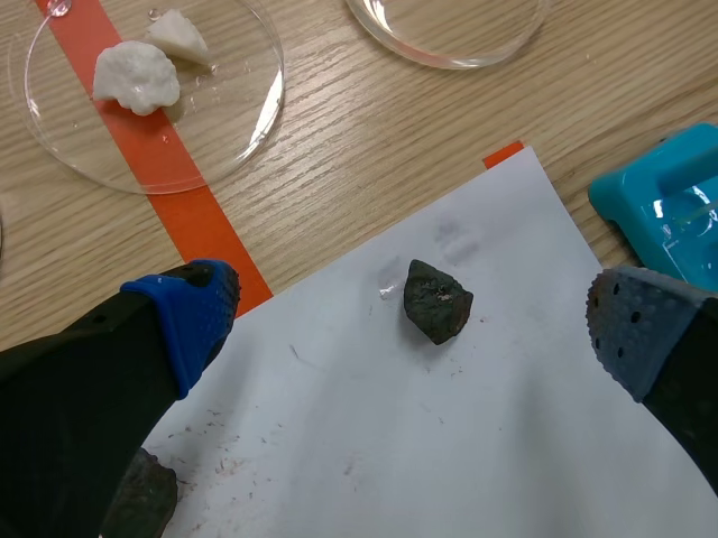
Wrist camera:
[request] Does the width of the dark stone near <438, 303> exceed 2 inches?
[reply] No.
